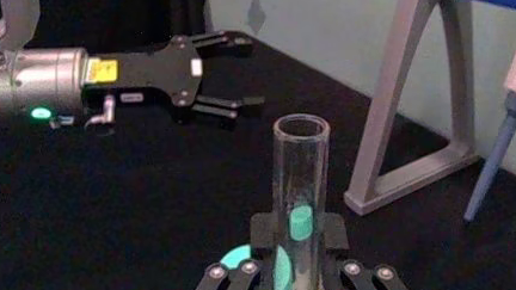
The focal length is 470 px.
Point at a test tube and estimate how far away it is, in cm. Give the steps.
Position in the image: (298, 252)
Endpoints: (277, 218), (322, 218)
Apparent size = 322 - 277 = 45 px
Real size ~ 1.3 cm
Distance from the camera = focal length * real size / apparent size = 470 * 1.3 / 45 = 13.6 cm
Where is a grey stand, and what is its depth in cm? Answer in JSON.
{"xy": [372, 191], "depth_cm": 42.8}
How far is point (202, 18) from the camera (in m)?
1.046
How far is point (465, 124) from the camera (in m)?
0.476
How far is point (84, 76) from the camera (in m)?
0.385
